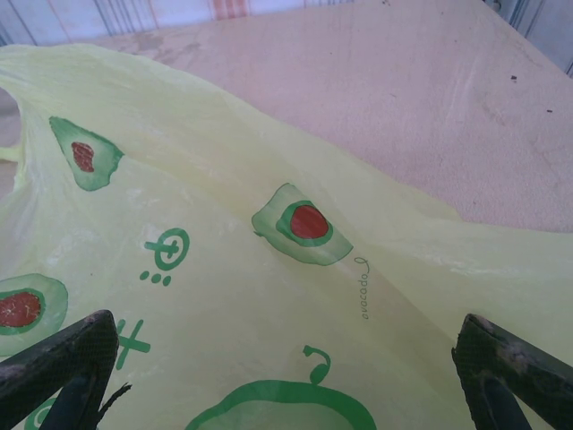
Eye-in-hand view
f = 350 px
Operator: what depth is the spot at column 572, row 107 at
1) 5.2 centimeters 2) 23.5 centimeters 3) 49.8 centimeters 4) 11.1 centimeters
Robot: 2) 23.5 centimeters
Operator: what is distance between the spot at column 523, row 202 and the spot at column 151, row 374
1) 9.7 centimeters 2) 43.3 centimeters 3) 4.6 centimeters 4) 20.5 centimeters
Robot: 4) 20.5 centimeters
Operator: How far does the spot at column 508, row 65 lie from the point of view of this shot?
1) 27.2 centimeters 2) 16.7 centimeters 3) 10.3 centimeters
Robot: 1) 27.2 centimeters
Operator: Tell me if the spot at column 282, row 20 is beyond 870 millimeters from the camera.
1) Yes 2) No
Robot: 2) No
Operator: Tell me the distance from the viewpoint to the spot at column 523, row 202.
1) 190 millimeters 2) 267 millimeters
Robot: 1) 190 millimeters
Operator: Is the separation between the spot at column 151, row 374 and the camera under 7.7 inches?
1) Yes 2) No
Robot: 1) Yes
